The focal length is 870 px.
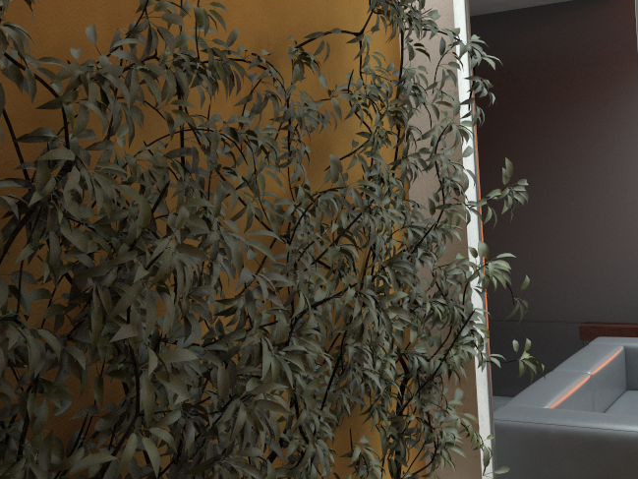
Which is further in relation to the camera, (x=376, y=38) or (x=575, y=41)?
(x=575, y=41)

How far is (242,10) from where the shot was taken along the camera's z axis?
2663mm

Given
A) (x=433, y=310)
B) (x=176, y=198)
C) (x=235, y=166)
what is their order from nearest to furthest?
(x=235, y=166), (x=176, y=198), (x=433, y=310)

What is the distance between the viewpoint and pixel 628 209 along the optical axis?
6.17m

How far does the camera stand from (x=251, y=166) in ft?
7.40

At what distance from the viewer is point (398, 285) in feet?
9.65

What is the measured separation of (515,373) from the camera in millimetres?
6781

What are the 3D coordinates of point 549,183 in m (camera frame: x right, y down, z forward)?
(1.74, -0.42, 6.48)

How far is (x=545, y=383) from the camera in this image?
4.48m

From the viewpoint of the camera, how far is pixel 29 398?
1.67 metres

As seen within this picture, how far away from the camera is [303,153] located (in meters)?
2.67

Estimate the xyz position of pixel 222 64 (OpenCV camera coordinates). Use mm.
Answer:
(-241, -439, 2185)

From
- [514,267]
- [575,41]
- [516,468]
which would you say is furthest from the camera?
[514,267]

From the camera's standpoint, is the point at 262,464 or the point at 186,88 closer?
the point at 186,88

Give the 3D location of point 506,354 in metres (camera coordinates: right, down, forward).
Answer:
(1.47, 0.90, 6.81)

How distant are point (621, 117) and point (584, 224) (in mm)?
832

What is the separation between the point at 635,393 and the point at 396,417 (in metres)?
2.77

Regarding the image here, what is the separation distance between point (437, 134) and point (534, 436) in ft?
4.68

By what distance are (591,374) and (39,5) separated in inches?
143

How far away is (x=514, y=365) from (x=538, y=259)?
0.87 m

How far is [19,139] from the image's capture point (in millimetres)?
1758

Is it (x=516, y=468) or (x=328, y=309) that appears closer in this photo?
(x=328, y=309)

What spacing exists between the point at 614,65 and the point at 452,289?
11.2 ft
